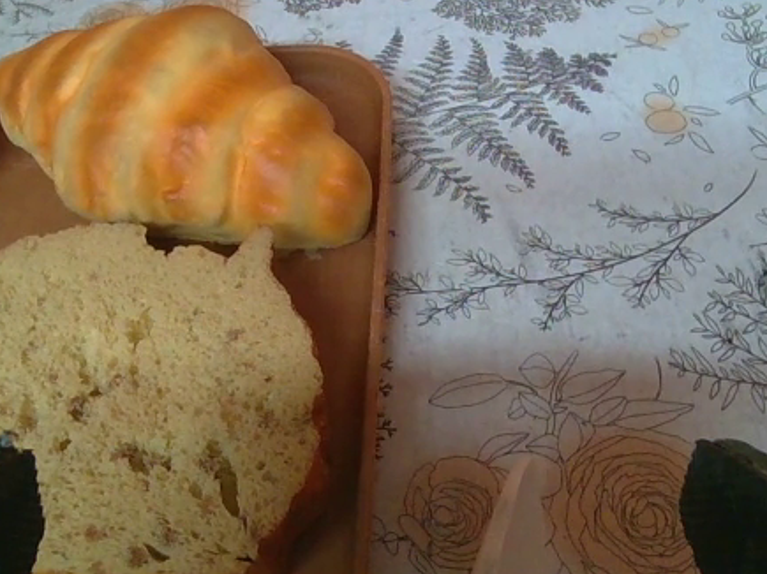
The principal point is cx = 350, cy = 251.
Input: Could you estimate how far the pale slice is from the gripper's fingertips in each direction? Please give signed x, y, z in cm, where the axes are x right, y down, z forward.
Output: (-6.0, 0.0, 6.5)
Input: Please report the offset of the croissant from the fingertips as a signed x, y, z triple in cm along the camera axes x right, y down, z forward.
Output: (-4.8, -6.7, 9.0)
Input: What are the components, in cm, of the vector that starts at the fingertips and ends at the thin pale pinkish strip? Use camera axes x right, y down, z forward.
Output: (3.0, 3.8, 5.3)
